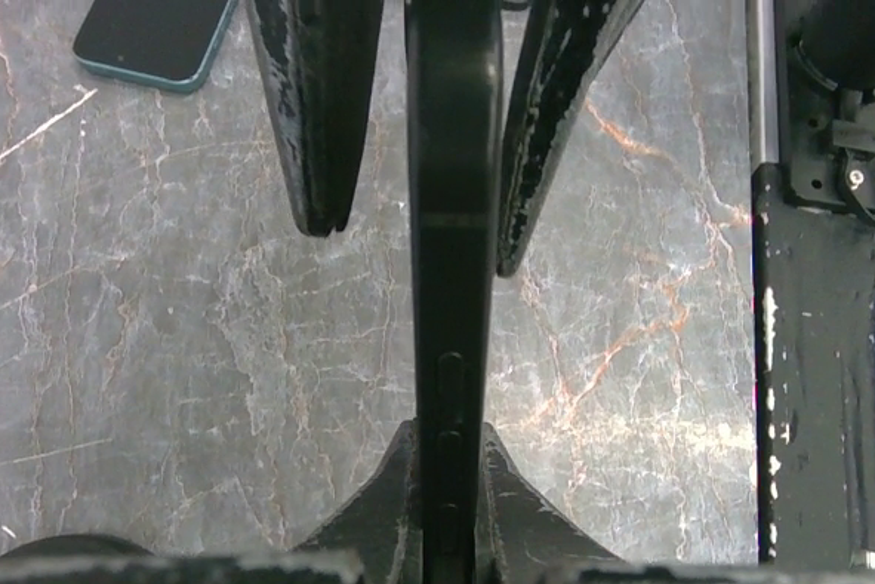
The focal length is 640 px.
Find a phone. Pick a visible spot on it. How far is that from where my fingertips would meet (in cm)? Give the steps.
Where the fingertips would meet: pixel (457, 438), depth: about 14.9 cm
Phone: pixel (148, 40), depth: about 34.8 cm
Ahead = object depth - fingertip depth = 34.8 - 14.9 = 19.9 cm
Right of the fingertips: about -17.2 cm
Down from the fingertips: about -19.2 cm
Straight-line distance = sqrt(ahead^2 + right^2 + down^2) = sqrt(19.9^2 + (-17.2)^2 + (-19.2)^2) = 32.6 cm
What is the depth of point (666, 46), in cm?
38.3
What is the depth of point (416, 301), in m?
0.06
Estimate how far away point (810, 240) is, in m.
0.35
